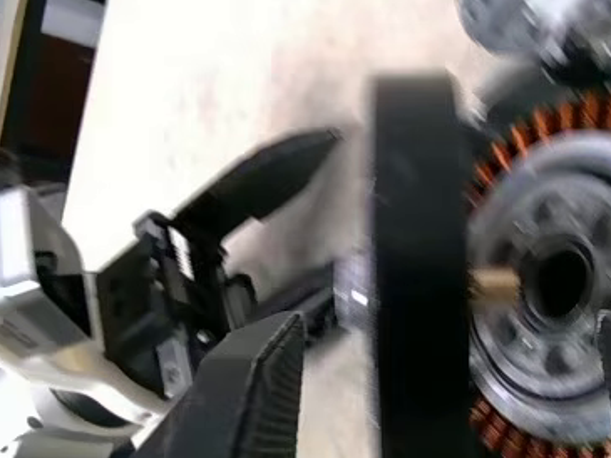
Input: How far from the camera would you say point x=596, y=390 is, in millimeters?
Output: About 116 millimeters.
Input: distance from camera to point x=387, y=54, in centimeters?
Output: Depth: 22.7 centimeters.
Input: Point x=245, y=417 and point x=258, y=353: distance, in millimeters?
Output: roughly 18 millimeters
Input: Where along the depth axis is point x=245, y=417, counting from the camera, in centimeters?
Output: 7.1 centimeters or so.
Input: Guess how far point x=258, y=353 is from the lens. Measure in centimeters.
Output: Estimated at 8.9 centimeters.
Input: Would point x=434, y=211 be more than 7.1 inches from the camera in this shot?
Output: no
